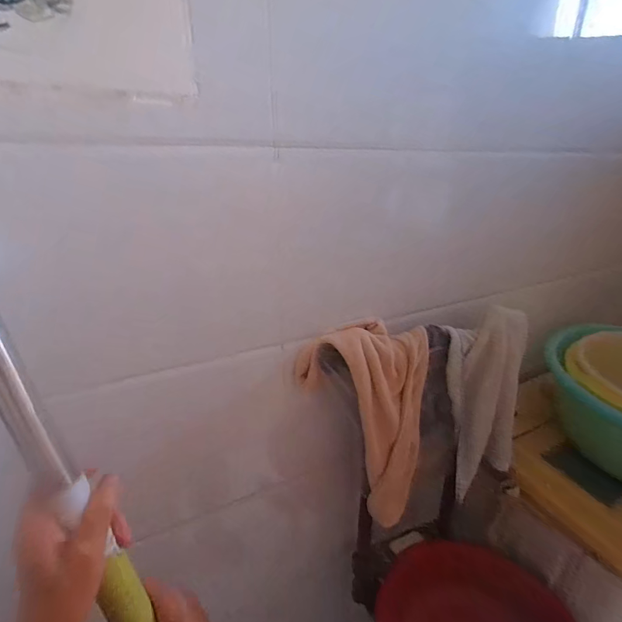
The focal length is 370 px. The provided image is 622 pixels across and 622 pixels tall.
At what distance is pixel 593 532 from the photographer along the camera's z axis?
67.8cm

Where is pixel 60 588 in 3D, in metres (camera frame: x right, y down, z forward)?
(-0.166, 0.184, 0.243)

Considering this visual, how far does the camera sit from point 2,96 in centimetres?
35.8

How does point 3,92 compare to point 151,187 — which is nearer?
point 3,92

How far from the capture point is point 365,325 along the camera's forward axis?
65.2 centimetres

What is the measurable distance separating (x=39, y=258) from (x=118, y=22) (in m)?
0.26

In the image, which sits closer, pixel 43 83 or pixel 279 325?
pixel 43 83

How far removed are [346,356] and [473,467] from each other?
1.343ft

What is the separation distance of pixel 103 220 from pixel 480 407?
0.74 m

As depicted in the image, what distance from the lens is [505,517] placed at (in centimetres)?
82.4

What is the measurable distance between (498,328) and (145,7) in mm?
713

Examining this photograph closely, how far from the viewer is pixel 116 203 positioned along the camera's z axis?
0.44m

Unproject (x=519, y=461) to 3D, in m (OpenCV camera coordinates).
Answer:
(0.451, 0.324, 0.789)

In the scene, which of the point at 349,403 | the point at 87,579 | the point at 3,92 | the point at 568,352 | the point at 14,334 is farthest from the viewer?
the point at 568,352

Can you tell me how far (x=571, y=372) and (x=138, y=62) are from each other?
0.94 meters

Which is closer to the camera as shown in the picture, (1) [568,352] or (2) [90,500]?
(2) [90,500]

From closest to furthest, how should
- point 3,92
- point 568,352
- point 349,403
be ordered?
point 3,92 → point 349,403 → point 568,352

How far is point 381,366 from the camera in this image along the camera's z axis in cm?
60.9

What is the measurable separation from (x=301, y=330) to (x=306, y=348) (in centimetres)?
4.1

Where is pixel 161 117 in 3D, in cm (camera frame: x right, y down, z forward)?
(-17.3, -22.3, 42.3)

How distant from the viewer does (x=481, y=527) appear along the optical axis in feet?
2.94

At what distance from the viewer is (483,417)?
0.75 meters

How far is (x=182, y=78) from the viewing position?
41.8cm
